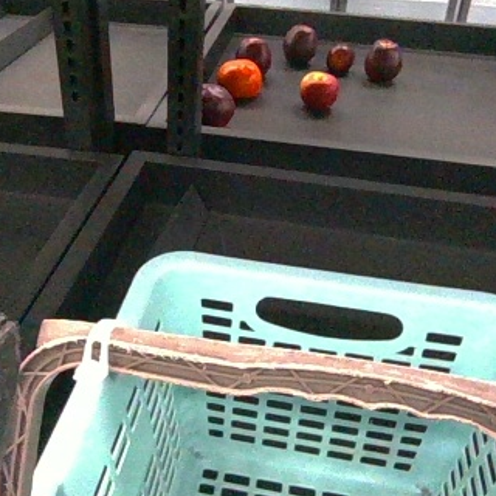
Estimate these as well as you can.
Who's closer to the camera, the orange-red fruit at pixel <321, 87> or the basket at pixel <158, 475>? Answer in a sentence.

That would be the basket.

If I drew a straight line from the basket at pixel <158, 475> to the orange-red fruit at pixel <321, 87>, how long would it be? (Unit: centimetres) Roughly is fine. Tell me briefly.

Roughly 87 cm in a straight line.

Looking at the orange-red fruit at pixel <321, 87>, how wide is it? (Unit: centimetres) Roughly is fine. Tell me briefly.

Maybe 7 cm.

